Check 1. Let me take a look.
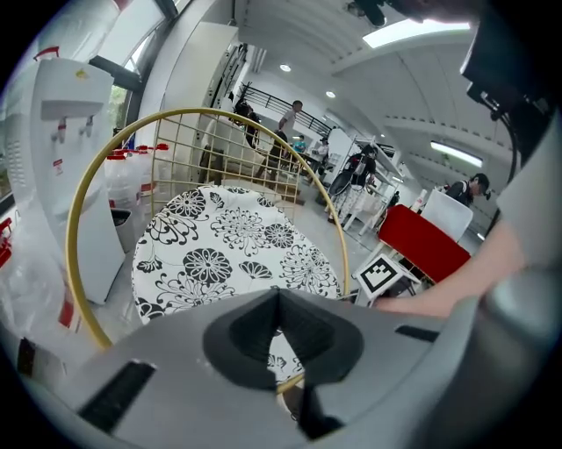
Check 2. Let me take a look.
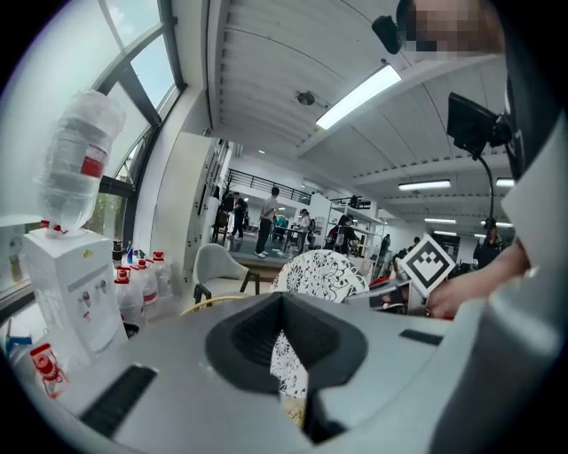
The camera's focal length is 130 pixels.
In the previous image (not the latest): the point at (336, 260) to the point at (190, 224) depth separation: 1.10m.
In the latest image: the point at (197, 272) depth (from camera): 0.73m.
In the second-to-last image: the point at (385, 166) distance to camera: 3.08m.
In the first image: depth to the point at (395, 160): 3.26m.
